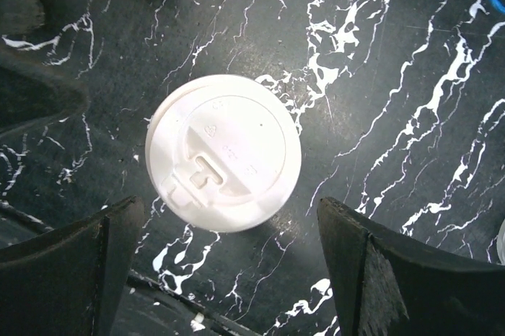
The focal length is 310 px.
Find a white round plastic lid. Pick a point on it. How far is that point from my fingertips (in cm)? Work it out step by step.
Where the fingertips would meet: pixel (228, 203), depth ≈ 14.9 cm
White round plastic lid: pixel (224, 153), depth ≈ 17.0 cm
Forward = object depth − fingertip depth = 17.0 − 14.9 = 2.1 cm
Right of the fingertips ≈ -0.3 cm
Down from the fingertips ≈ -2.4 cm
Total distance = √(forward² + right² + down²) = √(2.1² + (-0.3)² + (-2.4)²) = 3.2 cm
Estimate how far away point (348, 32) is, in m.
0.26
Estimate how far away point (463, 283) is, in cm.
5.4
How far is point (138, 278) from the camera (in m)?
0.30
